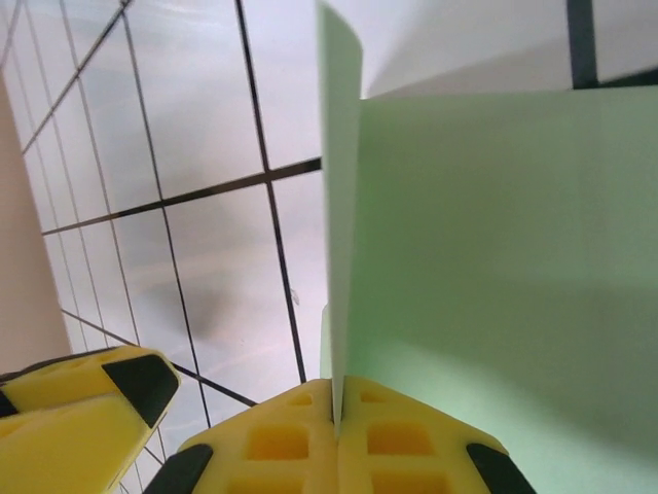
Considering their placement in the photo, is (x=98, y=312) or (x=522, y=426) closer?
(x=522, y=426)

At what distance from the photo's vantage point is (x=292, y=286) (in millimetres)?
148

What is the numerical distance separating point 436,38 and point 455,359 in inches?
2.97

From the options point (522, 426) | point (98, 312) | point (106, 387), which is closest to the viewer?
point (522, 426)

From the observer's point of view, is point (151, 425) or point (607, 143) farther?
point (151, 425)

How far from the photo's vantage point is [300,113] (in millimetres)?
126

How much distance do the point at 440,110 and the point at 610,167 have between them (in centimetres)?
3.7

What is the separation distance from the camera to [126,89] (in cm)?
22.2

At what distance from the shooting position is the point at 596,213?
0.245ft

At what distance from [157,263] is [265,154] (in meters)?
0.13

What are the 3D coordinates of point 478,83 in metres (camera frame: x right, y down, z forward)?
(0.032, -0.035, 0.085)

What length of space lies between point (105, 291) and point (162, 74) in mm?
227

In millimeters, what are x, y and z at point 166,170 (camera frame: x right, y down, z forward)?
(-83, -41, 206)

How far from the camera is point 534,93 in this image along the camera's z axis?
7.8cm

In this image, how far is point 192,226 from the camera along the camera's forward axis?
197 mm

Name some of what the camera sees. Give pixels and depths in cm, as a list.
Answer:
- folded layers [494, 258]: 9.0 cm

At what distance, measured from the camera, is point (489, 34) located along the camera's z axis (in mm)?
82

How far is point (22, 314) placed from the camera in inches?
20.77
